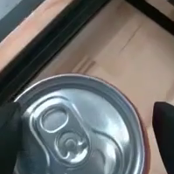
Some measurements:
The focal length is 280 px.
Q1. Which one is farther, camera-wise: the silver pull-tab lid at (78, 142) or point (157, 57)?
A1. Point (157, 57).

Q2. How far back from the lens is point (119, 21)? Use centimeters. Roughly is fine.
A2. 25 cm.

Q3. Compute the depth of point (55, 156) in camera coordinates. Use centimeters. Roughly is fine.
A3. 10 cm.

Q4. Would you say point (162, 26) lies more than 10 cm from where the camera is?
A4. Yes.

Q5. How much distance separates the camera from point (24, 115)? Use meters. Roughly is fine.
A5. 0.11 m.

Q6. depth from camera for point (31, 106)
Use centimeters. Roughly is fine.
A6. 11 cm.

